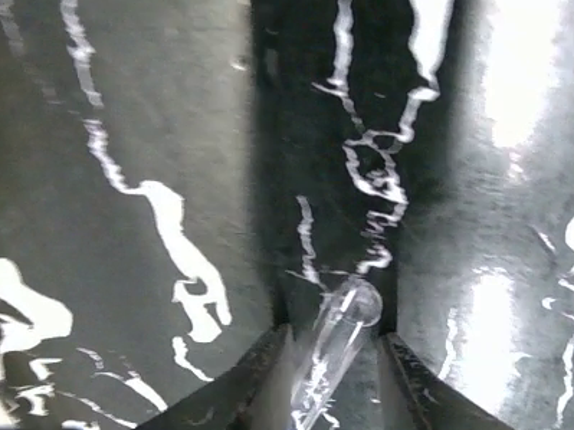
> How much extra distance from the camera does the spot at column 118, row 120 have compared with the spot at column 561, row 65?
2.1 cm
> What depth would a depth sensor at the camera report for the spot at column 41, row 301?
15.5 cm
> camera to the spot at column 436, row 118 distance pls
10.6 cm
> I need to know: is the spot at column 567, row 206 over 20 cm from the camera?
No
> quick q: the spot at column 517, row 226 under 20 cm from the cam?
Yes
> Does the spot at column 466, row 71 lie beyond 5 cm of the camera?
Yes
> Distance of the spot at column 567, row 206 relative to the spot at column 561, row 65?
3.1 cm
